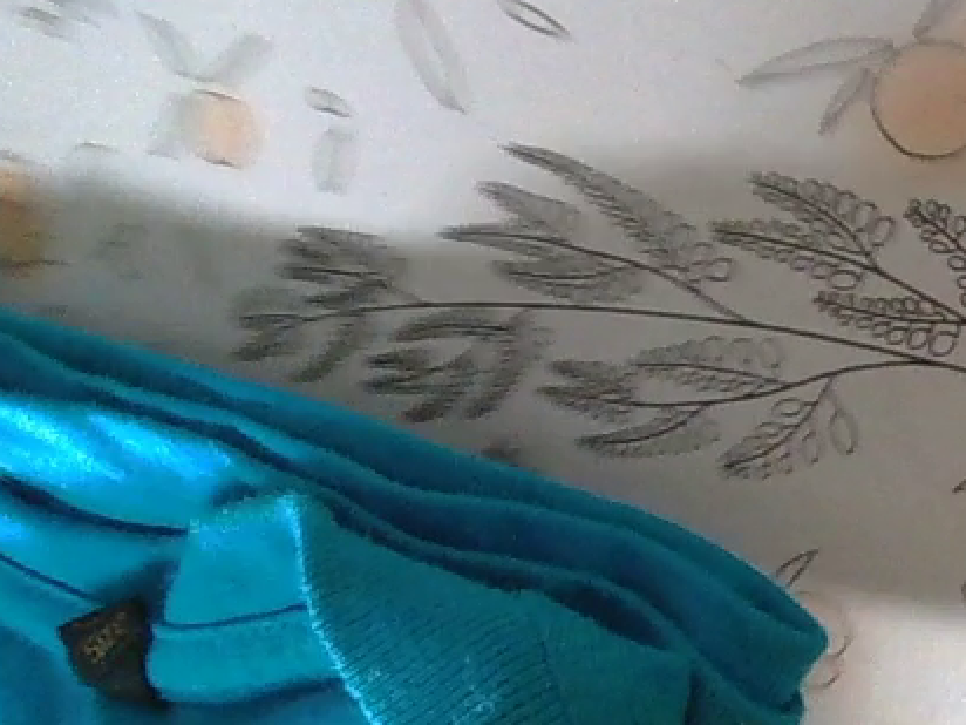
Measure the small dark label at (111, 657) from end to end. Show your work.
Real size ≈ 1.3 cm
Endpoints: (104, 608), (118, 701)
Size in pixels = sqrt((118 - 104)^2 + (701 - 608)^2) = 94 px
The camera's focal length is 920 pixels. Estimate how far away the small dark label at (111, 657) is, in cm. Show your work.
Depth = focal length * real size / size in pixels = 920 * 1.3 / 94 = 12.7 cm
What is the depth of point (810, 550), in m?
0.107
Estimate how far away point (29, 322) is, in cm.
13.6
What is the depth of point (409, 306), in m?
0.117
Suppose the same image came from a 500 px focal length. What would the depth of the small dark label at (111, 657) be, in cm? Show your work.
Depth = focal length * real size / size in pixels = 500 * 1.3 / 94 = 6.9 cm
